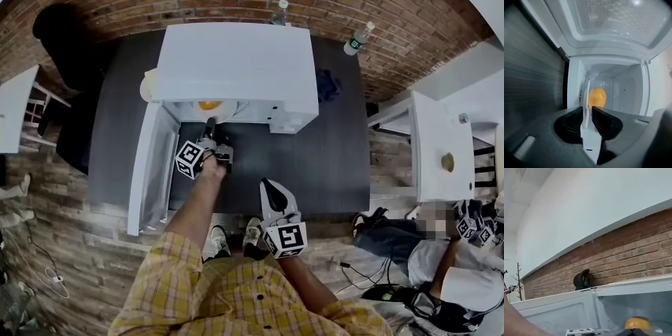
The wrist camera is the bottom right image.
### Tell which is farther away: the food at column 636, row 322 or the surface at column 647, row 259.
The surface at column 647, row 259

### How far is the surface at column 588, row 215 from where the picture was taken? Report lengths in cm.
108.7 cm

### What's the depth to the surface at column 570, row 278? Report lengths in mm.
1509 mm

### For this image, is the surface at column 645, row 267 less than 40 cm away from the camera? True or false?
False

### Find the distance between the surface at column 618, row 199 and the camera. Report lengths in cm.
84.1 cm

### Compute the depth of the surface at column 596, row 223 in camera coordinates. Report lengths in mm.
994 mm

